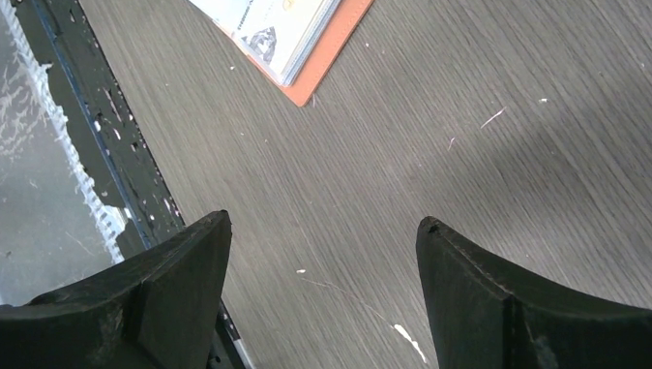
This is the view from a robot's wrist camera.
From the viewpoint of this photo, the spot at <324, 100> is 27.3 cm away.
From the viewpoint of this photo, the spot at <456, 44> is 22.2 cm away.
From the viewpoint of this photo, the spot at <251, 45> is 28.3 cm away.
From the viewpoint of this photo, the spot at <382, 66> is 24.7 cm away.
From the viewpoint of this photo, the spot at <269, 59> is 27.7 cm away.
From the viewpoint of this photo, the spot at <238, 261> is 34.5 cm away.
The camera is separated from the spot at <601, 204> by 19.9 cm.
